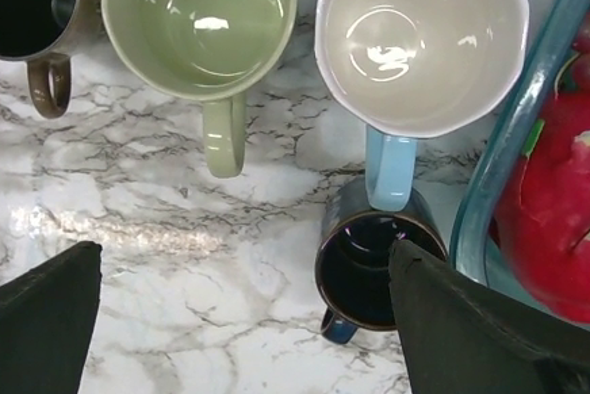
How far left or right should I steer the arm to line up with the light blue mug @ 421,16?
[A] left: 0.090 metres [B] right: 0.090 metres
[B]
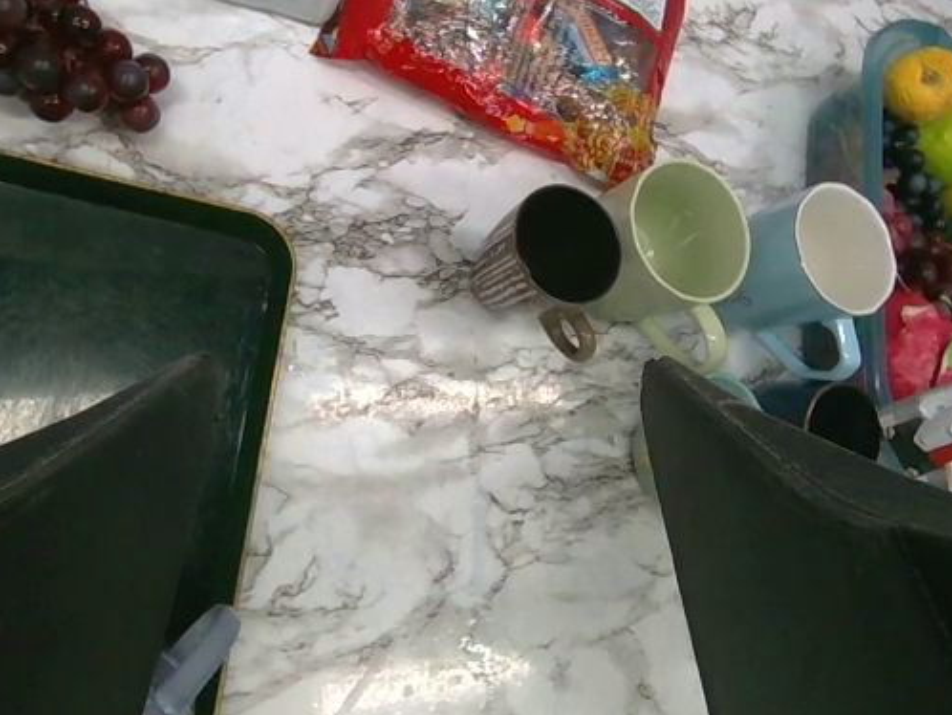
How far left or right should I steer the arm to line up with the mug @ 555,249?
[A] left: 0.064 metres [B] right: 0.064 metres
[B]
